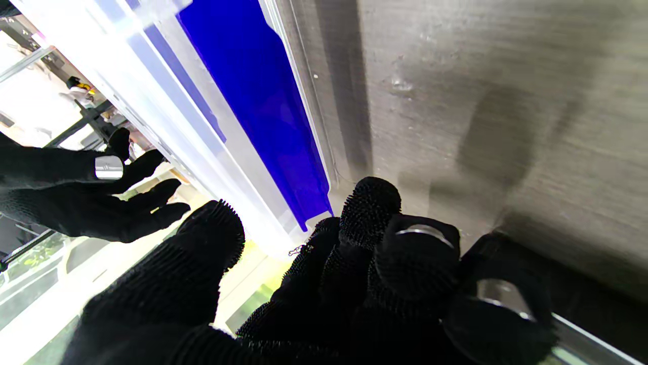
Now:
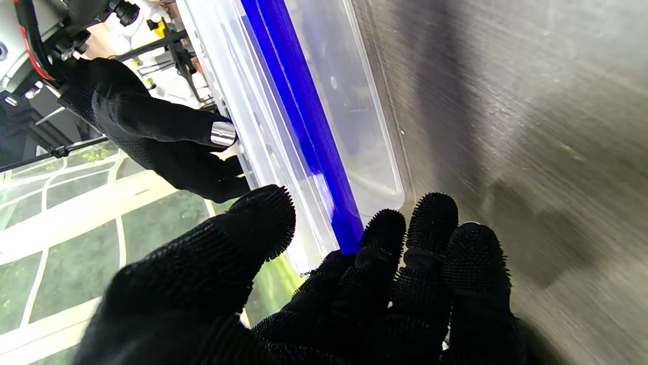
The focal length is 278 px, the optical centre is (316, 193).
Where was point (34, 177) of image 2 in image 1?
out of view
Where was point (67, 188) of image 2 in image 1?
[14, 303]
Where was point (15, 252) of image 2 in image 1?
out of view
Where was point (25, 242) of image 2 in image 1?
out of view
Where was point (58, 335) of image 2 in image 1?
out of view
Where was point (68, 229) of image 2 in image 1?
[27, 346]
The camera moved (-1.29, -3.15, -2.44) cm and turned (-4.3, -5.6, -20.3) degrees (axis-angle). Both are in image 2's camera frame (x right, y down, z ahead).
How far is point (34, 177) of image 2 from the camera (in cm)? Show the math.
In image 1: out of view, so can't triangulate
Depth by eye ≈ 82.6 cm
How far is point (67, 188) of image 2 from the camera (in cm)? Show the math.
In image 1: (14, 303)
Lens distortion: too large to triangulate
Depth by eye ≈ 77.6 cm
